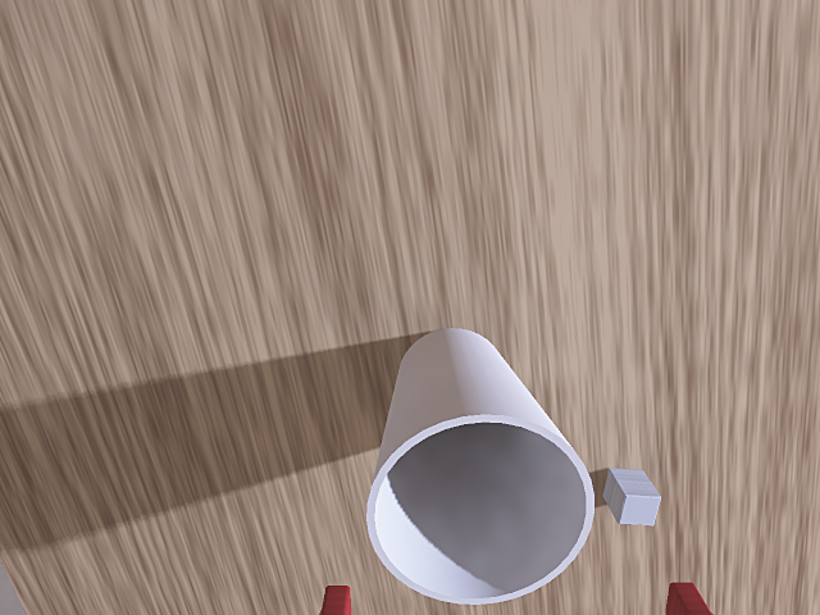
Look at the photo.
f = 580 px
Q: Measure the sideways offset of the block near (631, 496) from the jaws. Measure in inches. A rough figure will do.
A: Right 4 in
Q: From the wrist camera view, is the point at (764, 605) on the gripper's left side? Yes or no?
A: No
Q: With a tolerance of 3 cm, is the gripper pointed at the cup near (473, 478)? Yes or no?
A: No
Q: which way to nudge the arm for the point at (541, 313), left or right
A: Right
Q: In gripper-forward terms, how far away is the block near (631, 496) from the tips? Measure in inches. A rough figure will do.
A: 7 in
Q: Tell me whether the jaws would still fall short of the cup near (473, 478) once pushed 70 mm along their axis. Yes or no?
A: Yes
